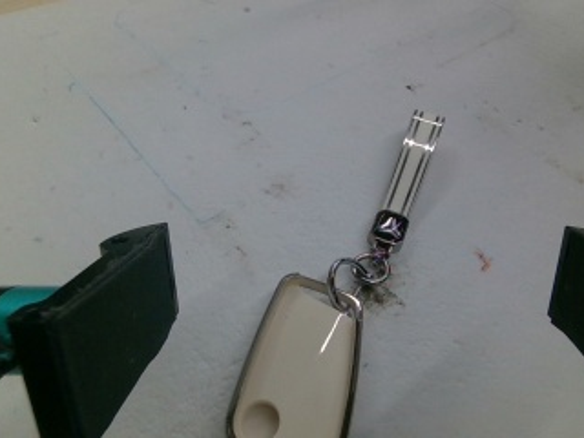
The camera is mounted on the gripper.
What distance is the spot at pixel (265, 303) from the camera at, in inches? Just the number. 6.6
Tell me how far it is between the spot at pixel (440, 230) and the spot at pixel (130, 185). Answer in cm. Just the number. 15.9
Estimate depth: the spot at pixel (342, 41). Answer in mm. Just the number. 300
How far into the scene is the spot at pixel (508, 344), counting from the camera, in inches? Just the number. 6.2
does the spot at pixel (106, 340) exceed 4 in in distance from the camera No.
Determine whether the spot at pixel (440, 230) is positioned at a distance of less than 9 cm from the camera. No.
